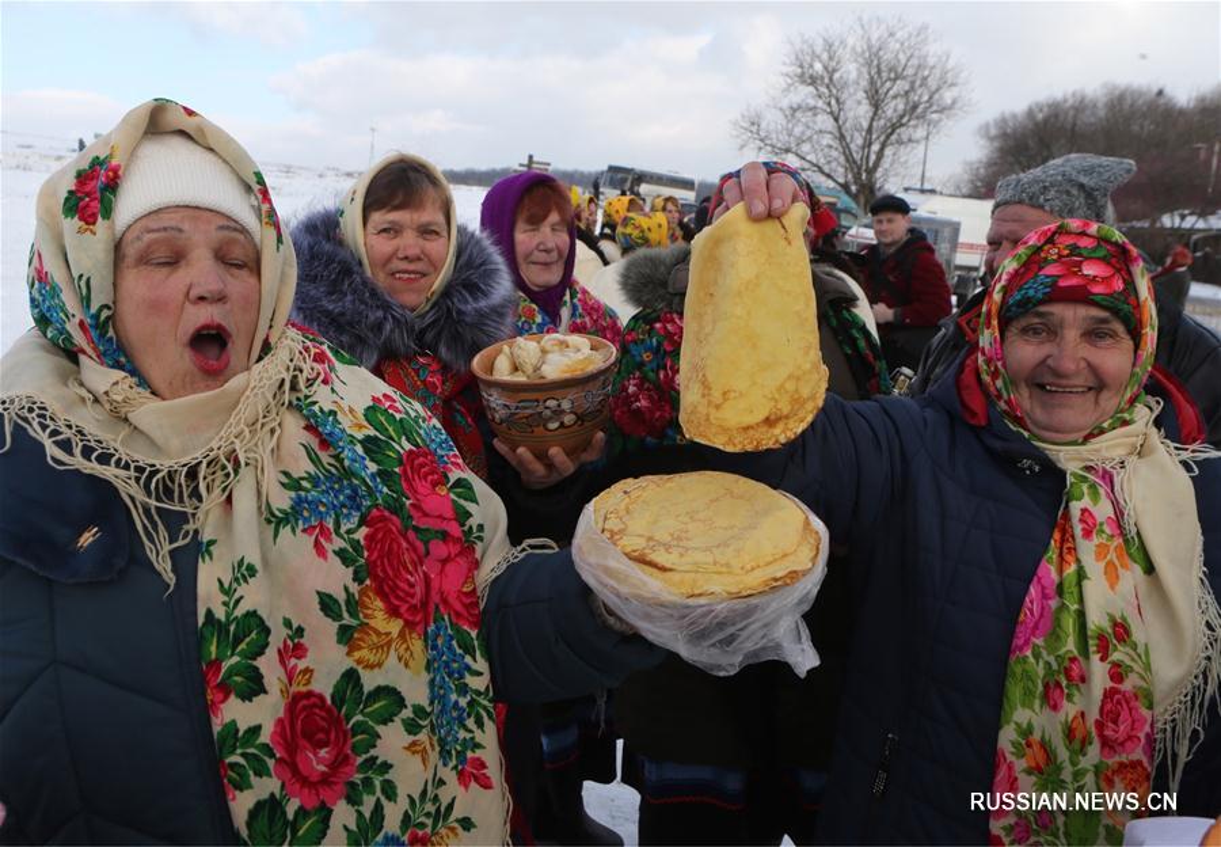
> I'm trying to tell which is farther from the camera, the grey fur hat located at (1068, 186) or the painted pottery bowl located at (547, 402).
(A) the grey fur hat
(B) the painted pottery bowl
A
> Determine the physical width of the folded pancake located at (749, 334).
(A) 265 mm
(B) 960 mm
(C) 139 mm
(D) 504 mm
C
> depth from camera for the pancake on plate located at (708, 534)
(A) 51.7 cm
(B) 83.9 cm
B
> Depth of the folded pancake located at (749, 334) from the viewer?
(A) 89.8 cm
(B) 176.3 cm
A
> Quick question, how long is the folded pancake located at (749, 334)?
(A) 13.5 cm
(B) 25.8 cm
B
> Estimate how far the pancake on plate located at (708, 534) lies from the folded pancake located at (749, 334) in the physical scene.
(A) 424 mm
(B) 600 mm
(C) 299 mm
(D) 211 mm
D
